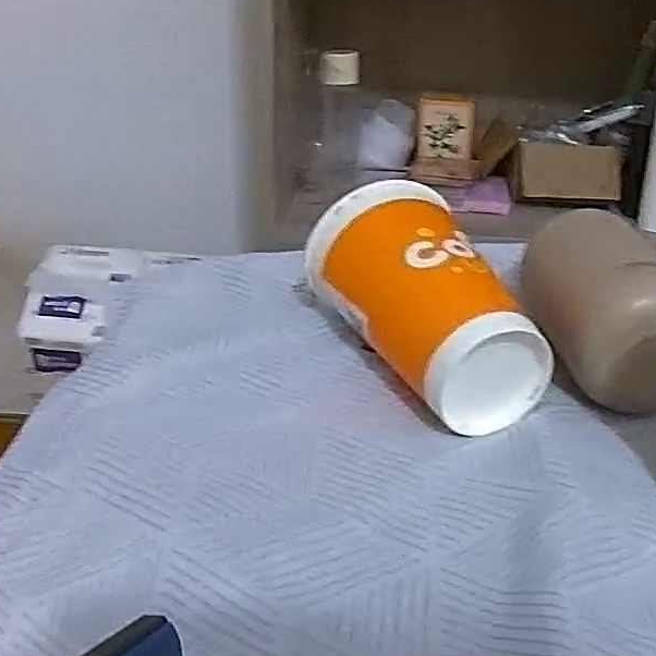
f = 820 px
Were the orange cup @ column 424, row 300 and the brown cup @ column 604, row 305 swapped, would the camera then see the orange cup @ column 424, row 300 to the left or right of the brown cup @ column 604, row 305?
right
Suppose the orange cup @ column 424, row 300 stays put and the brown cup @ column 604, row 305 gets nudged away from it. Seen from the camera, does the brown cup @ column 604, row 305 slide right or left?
right
